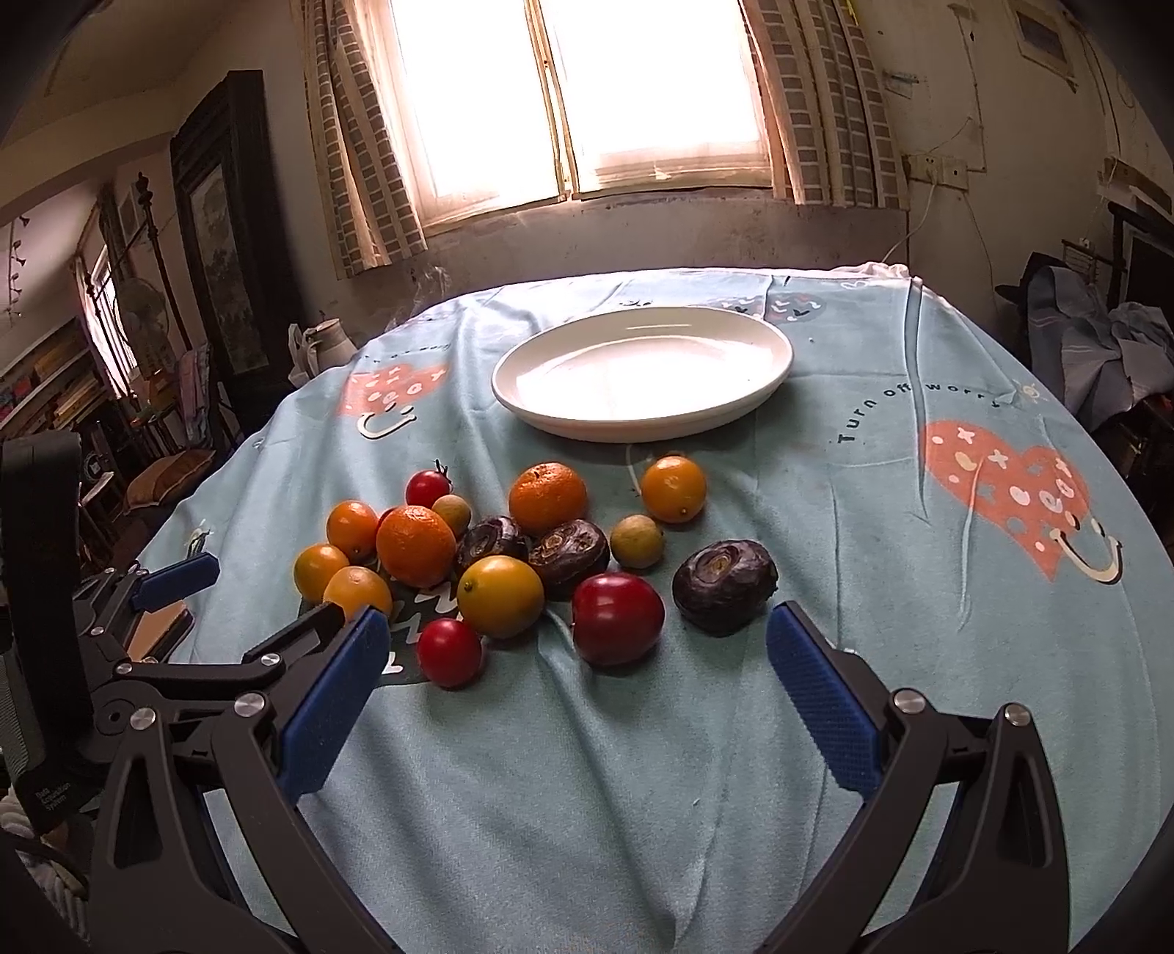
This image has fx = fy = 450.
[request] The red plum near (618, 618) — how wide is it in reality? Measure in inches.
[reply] 1.4 in
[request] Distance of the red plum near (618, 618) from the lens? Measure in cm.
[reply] 17.0 cm
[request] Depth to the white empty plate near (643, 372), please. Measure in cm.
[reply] 39.4 cm
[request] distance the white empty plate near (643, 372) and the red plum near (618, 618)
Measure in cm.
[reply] 27.3 cm
